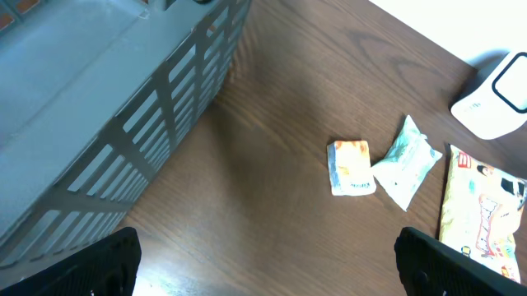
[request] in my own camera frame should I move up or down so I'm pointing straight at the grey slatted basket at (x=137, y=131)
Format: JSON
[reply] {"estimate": "up"}
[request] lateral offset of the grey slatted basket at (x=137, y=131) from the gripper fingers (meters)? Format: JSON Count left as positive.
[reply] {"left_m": 0.076}
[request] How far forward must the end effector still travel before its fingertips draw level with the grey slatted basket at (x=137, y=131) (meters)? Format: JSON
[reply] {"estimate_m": 0.077}
